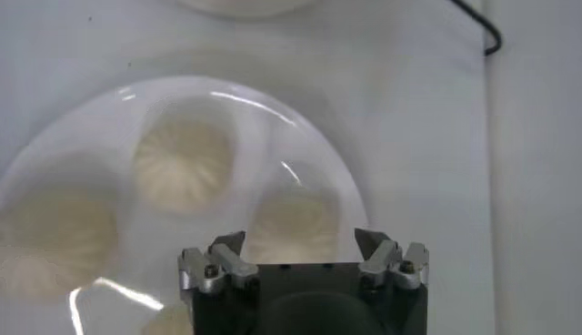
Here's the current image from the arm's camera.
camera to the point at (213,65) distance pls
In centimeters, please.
~30 cm

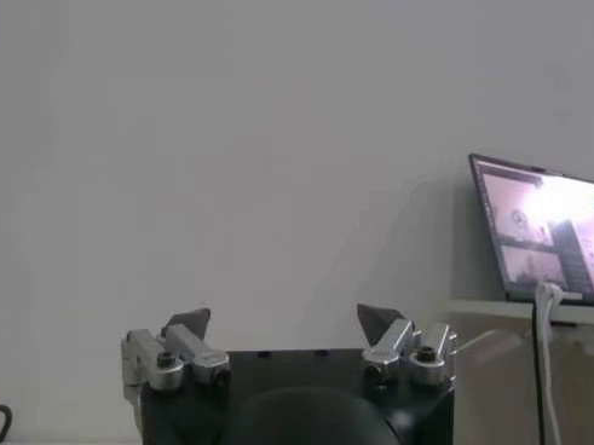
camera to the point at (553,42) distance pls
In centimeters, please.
~86 cm

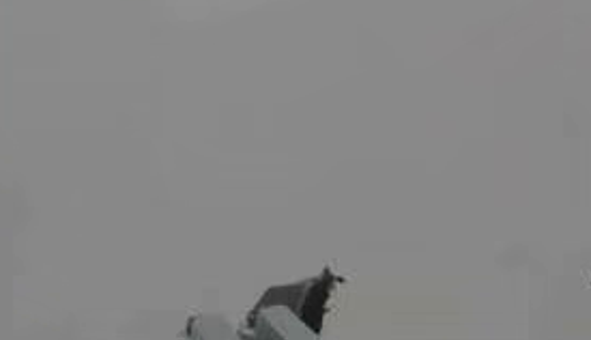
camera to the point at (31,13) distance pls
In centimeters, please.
~71 cm

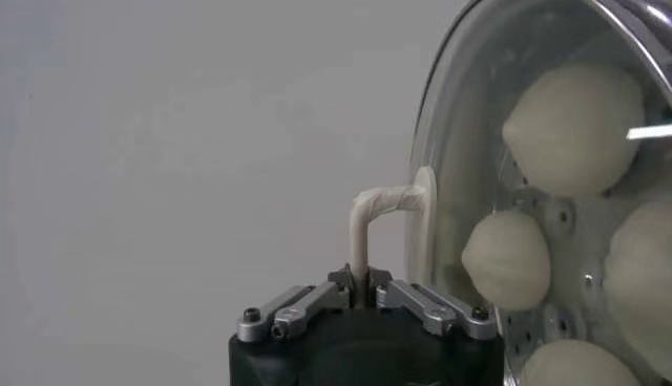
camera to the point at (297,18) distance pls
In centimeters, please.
~46 cm

